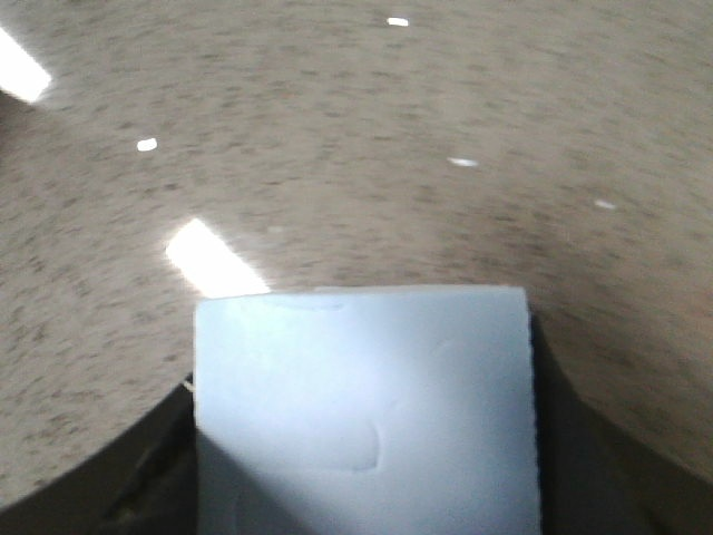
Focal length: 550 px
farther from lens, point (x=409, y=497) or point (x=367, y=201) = Point (x=367, y=201)
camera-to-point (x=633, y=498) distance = 7 cm
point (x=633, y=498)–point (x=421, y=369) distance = 3 cm
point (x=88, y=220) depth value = 23 cm
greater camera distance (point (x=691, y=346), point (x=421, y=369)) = Point (x=691, y=346)
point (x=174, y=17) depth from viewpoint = 23 cm
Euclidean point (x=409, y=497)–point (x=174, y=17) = 22 cm
